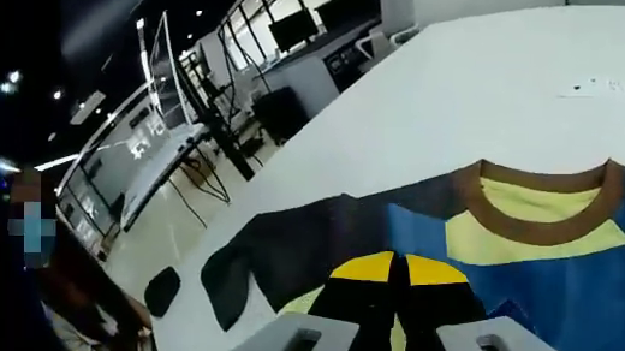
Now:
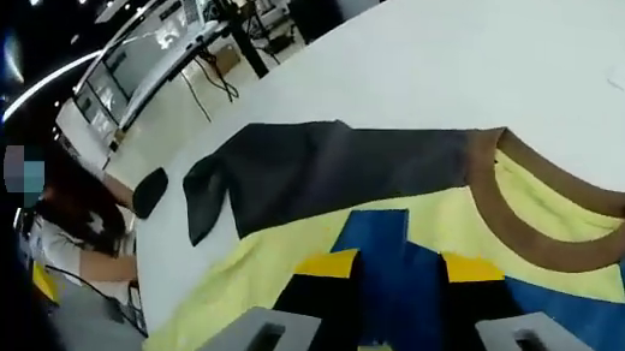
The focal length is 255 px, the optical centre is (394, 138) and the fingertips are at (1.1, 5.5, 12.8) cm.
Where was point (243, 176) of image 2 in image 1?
[264, 257]
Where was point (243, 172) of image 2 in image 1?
[263, 254]
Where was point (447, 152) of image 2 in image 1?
[441, 192]
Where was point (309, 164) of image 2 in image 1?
[327, 233]
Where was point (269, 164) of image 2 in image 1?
[288, 242]
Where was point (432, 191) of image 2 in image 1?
[439, 223]
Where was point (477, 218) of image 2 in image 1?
[482, 229]
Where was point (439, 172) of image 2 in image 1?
[440, 208]
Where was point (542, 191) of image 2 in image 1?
[527, 194]
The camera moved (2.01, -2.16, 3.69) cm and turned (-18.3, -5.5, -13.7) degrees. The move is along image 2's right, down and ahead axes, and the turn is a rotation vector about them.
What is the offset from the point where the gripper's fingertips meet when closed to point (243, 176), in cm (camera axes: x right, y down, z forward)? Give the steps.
In image 1: (264, 257)
Lens distortion: large, but it has little effect on this depth
With the camera's turn undone = (264, 257) rotated by (18.3, 5.5, 13.7) degrees = (289, 139)
Disparity in x = 289 - 243 = 46 px
Pixels from centre = 289 - 394 = -105 px
Depth = (focal length * move right - pixels from centre * move ahead) / disparity = (255 * 2.01 - (-105) * 3.69) / 46 = (512.55 - (-387.45)) / 46 = 900 / 46 = 19.6 cm
Right of the camera ≈ -13.4 cm
Down from the camera ≈ 3.3 cm
From the fingertips = (right, down, depth) - fingertips = (-13.4, 3.3, 19.6) - (1.1, 5.5, 12.8) = (-14.5, -2.2, 6.8) cm
Is that point where the fingertips would close? no
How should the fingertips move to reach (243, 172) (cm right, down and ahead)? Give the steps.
In image 1: (263, 254)
Lens distortion: large, but it has little effect on this depth
With the camera's turn undone = (263, 254) rotated by (18.3, 5.5, 13.7) degrees = (288, 136)
Disparity in x = 288 - 243 = 45 px
Pixels from centre = 288 - 394 = -106 px
Depth = (focal length * move right - pixels from centre * move ahead) / disparity = (255 * 2.01 - (-106) * 3.69) / 45 = (512.55 - (-391.14)) / 45 = 903.69 / 45 = 20.1 cm
Right of the camera ≈ -13.7 cm
Down from the camera ≈ 3.1 cm
From the fingertips = (right, down, depth) - fingertips = (-13.7, 3.1, 20.1) - (1.1, 5.5, 12.8) = (-14.8, -2.4, 7.3) cm
Is that point where the fingertips would close? no
